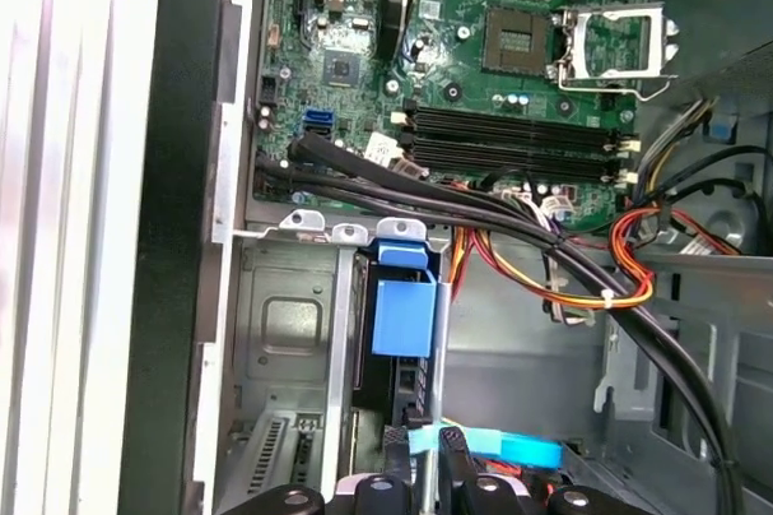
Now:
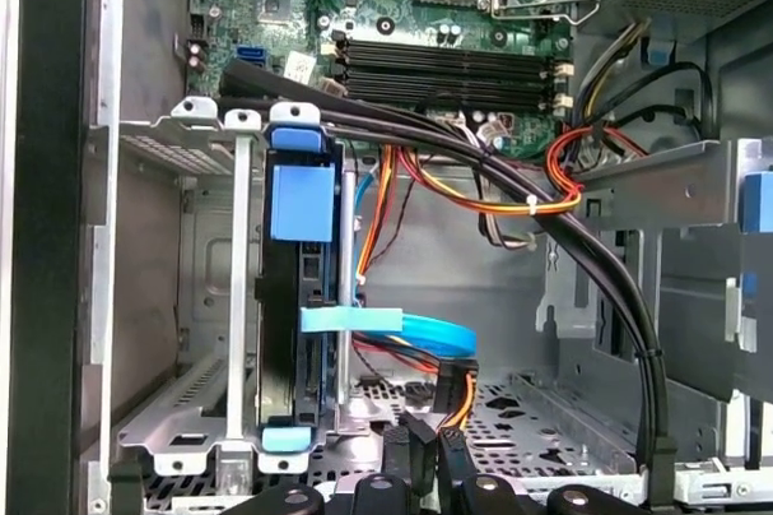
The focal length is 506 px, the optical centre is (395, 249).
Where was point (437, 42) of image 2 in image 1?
[504, 111]
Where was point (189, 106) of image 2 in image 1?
[297, 218]
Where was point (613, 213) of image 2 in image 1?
[679, 299]
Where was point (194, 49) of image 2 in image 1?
[264, 111]
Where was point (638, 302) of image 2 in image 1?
[717, 414]
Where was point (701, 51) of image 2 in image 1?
[762, 125]
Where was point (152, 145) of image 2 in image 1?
hidden
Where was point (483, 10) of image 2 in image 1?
[550, 80]
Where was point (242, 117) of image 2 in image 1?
[349, 231]
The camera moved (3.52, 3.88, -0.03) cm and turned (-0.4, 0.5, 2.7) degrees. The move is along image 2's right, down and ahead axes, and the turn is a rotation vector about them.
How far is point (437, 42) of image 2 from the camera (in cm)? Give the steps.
Match in image 1: (504, 111)
Lens distortion: small
With the camera's turn undone = (504, 111) rotated by (0.4, -0.5, -2.7) degrees = (493, 103)
Disparity in y = 103 - 42 = 61 px
Pixels from centre = 103 - 249 = -146 px
Depth = (focal length × move down - pixels from centre × move ahead) / disparity = (506 × 3.88 - (-146) × (-0.03)) / 61 = (1963.28 - 4.38) / 61 = 1958.9 / 61 = 32.1 cm
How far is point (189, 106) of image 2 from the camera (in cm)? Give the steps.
Match in image 1: (297, 218)
Lens distortion: small
With the camera's turn undone = (297, 218) rotated by (0.4, -0.5, -2.7) degrees = (291, 219)
Disparity in y = 219 - 106 = 113 px
Pixels from centre = 219 - 249 = -30 px
Depth = (focal length × move down - pixels from centre × move ahead) / disparity = (506 × 3.88 - (-30) × (-0.03)) / 113 = (1963.28 - 0.9) / 113 = 1962.38 / 113 = 17.4 cm
